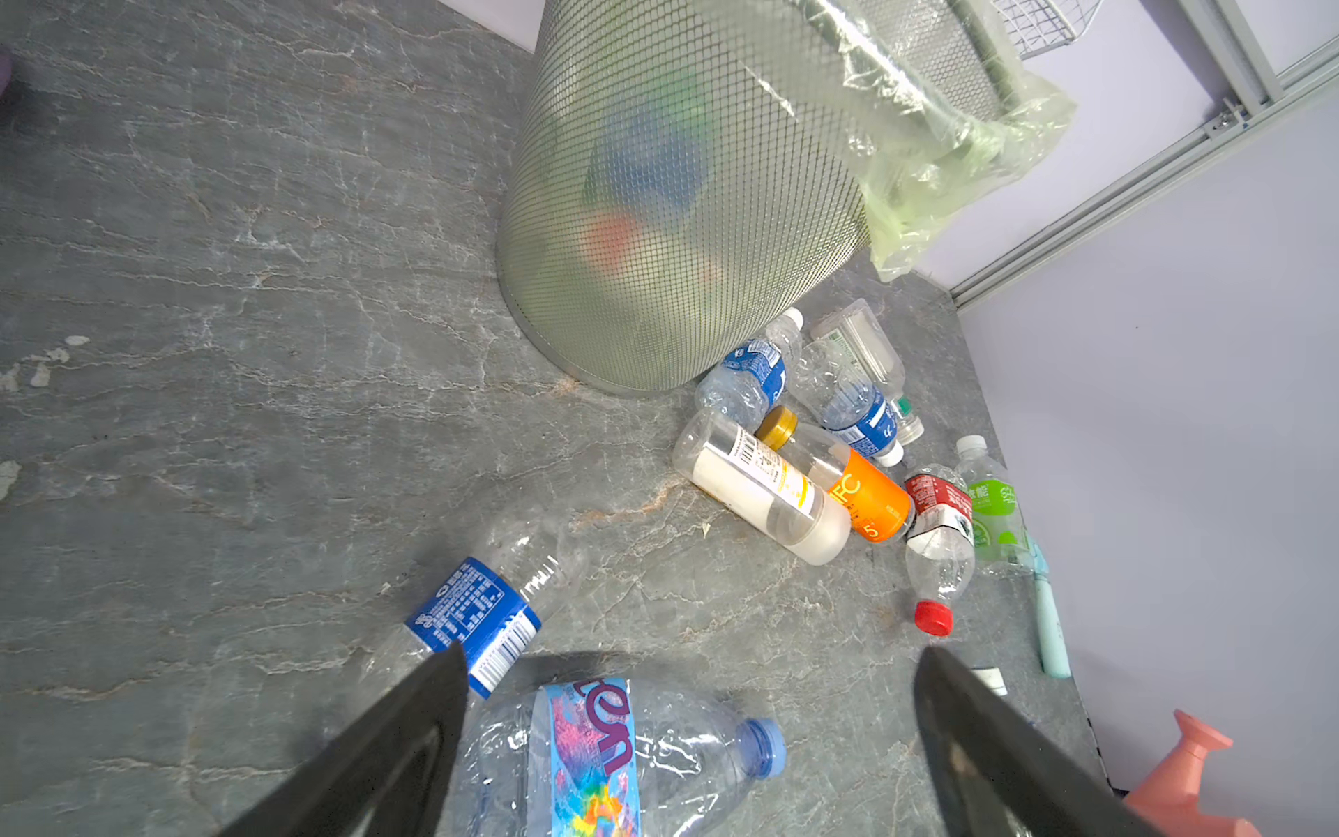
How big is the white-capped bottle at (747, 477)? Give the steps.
Real span ≈ 15.9 cm
Opposite edges: (684, 430), (841, 548)
Span in pixels = sqrt((841 - 684)^2 + (548 - 430)^2) = 196 px
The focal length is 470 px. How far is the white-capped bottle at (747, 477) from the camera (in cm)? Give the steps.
Distance = focal length * real span / span in pixels = 470 * 15.9 / 196 = 38.1 cm
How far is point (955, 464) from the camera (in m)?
0.644
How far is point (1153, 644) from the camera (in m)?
0.612
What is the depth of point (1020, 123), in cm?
23.4
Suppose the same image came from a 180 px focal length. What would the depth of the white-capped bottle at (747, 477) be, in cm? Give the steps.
Distance = focal length * real span / span in pixels = 180 * 15.9 / 196 = 14.6 cm
